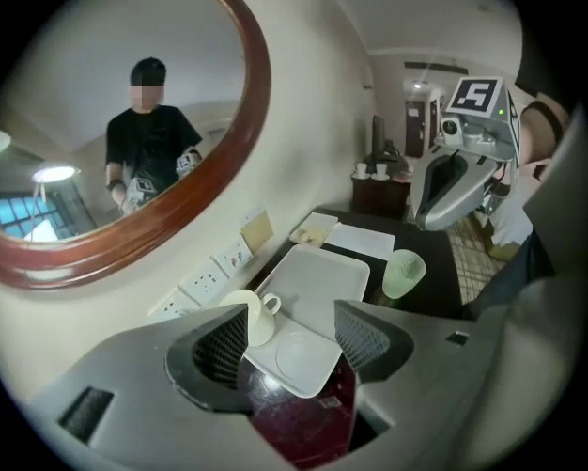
How far does the camera sit from the spot at pixel [185, 268]? Report lengths in cm.
24.9 cm
Could you check if the spot at pixel [344, 338] is closer to the camera than 5.7 cm? Write 1 for yes and 0 for no.
0
Compute the depth of the spot at pixel [262, 297] in camera coordinates. Report lengths in cm.
33.1 cm
I want to know how far the spot at pixel [388, 290] is from the spot at pixel [344, 338]. Report lengths in cm.
25.8 cm
how far away is the spot at pixel [177, 198] from the spot at pixel [262, 297]
Report lengths in cm.
28.3 cm
What is the depth value of the spot at pixel [227, 142]? Report lengths in cm.
24.7 cm
